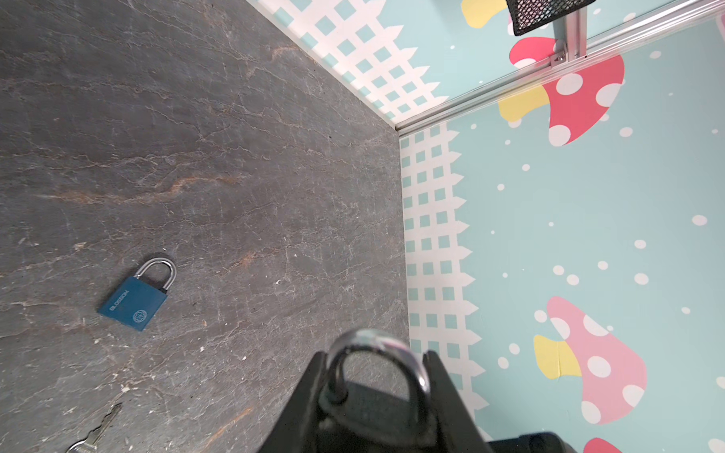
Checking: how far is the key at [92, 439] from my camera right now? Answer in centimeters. 23.8 centimeters
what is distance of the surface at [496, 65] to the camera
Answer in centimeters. 59.6 centimeters
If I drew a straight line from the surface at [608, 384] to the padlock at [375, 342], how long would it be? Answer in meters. 0.609 meters
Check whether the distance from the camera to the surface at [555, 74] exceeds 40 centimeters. yes
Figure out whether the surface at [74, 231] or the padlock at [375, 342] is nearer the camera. the padlock at [375, 342]
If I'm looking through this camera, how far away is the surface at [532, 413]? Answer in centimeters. 51.9 centimeters
